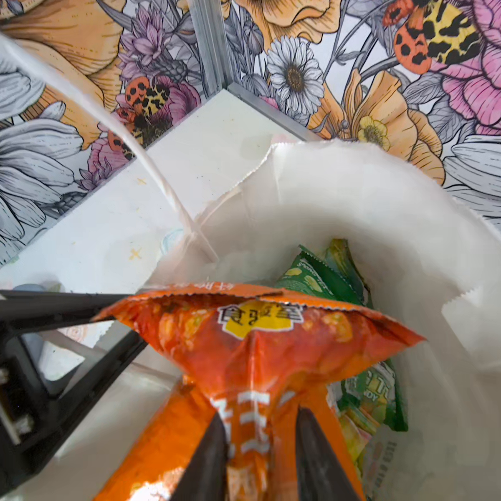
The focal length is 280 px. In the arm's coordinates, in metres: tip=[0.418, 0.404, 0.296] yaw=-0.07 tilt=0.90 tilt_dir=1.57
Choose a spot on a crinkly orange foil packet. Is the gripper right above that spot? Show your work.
Crinkly orange foil packet: at (259, 342)
Going straight down, the gripper lands at: (258, 425)
Gap right in the picture: about 0.001 m
Gap up in the picture: about 0.023 m
Picture right, in the arm's axes = (cos(yaw), sin(yaw)) = (cos(-0.07), sin(-0.07)) = (0.998, -0.070)
Picture up, in the arm's axes = (-sin(yaw), cos(yaw)) = (0.070, 0.998)
Move = gap right * picture right + gap up * picture up = 0.001 * (0.998, -0.070) + 0.023 * (0.070, 0.998) = (0.003, 0.023) m
New position = tip + move = (0.418, 0.404) + (0.003, 0.023) = (0.421, 0.427) m
Distance to move = sqrt(0.003^2 + 0.023^2) = 0.023 m
Lined up (within 0.02 m)? 0.023 >= 0.02, so no
